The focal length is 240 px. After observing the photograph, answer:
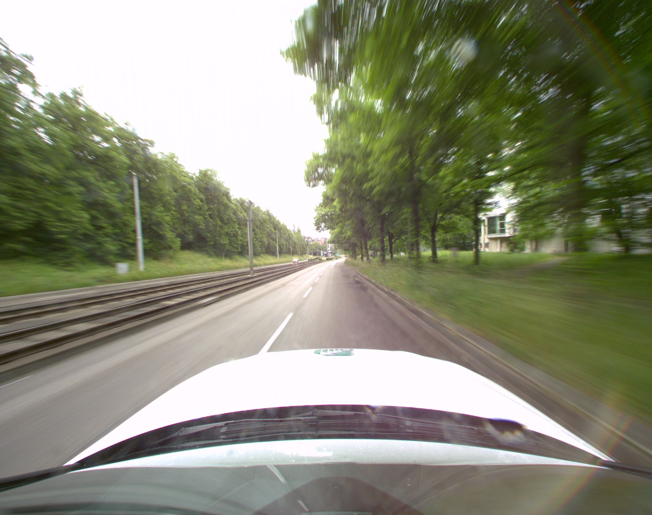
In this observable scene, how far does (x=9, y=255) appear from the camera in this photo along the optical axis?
16672mm

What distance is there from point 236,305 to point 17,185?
20.8m

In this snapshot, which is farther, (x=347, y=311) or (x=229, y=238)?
(x=229, y=238)

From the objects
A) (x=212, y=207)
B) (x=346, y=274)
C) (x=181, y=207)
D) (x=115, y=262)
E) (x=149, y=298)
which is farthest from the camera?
(x=212, y=207)

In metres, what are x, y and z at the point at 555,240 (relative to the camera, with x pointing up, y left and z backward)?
(0.23, -3.27, -3.55)

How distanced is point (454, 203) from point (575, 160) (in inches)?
807

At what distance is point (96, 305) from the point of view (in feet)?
28.9

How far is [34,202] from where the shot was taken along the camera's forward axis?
17651 mm

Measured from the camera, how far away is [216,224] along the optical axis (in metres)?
44.6

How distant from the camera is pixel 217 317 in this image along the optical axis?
6.54m

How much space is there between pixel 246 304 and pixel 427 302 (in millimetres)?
5722

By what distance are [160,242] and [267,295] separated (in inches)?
1063

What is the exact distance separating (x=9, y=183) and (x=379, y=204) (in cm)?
2446

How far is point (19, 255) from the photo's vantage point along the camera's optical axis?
17.6 m

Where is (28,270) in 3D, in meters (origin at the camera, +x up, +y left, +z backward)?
(-0.96, 20.54, -16.59)

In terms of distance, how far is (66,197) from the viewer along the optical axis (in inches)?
827

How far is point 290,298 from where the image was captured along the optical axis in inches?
373

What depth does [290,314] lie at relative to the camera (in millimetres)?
6694

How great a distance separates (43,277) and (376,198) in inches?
912

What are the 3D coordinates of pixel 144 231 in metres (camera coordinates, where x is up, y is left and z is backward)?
(2.95, 22.80, -29.83)

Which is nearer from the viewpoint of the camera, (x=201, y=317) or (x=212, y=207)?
(x=201, y=317)

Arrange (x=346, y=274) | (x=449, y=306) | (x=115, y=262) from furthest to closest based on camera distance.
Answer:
(x=115, y=262)
(x=346, y=274)
(x=449, y=306)

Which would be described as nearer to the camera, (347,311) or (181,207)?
(347,311)
